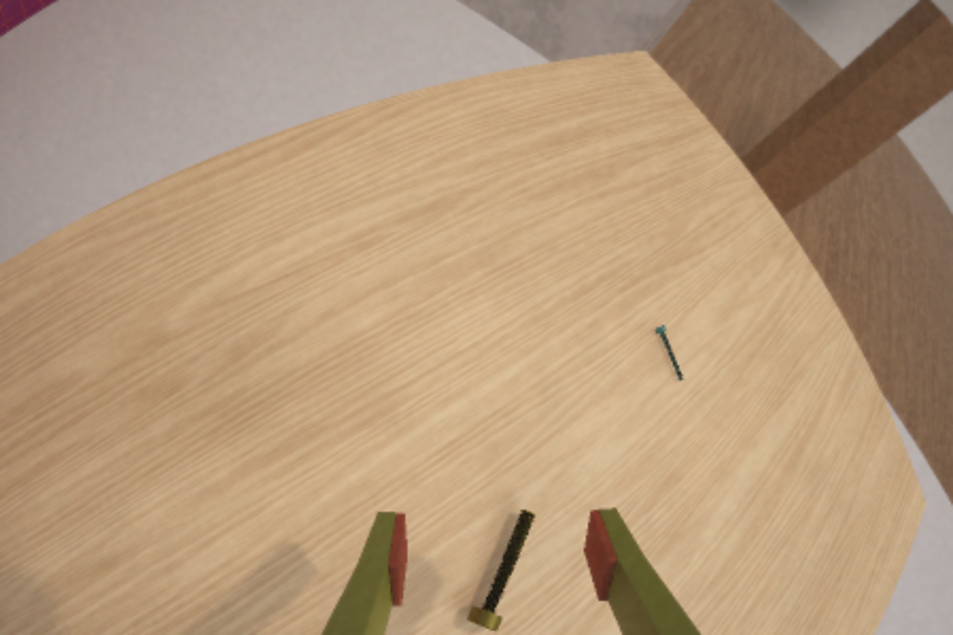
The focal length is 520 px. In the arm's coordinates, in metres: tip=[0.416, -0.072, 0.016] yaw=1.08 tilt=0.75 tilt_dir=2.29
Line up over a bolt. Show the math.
Bolt: at (504, 574)
Going straight down, the gripper lands at: (439, 534)
Gap right in the picture ≈ 0.020 m
Gap up in the picture ≈ -0.014 m
Picture right, in the arm's axes = (cos(yaw), sin(yaw)) = (cos(1.08), sin(1.08)) = (0.471, 0.882)
Picture up, in the arm's axes = (-sin(yaw), cos(yaw)) = (-0.882, 0.471)
Move = gap right * picture right + gap up * picture up = 0.020 * (0.471, 0.882) + (-0.014) * (-0.882, 0.471) = (0.022, 0.011) m
Goal = tip + move = (0.416, -0.072) + (0.022, 0.011) = (0.438, -0.061) m
Length of the move = sqrt(0.022^2 + 0.011^2) = 0.025 m
Already lined up (within 0.02 m)? 0.025 >= 0.02, so no
